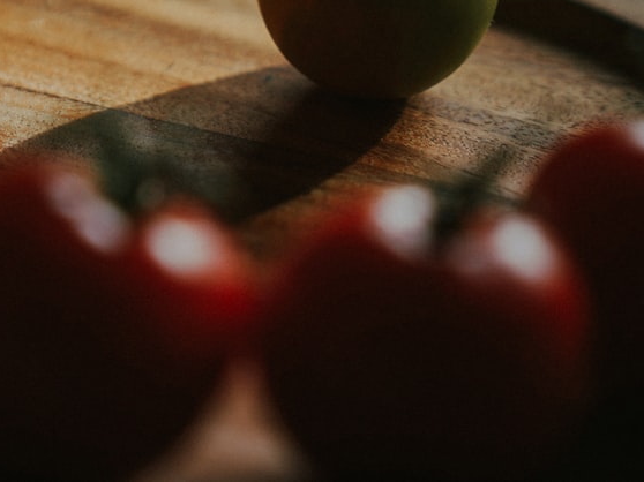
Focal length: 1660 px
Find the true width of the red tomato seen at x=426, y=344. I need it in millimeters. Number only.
35

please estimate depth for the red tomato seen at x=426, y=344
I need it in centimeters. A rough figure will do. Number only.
18

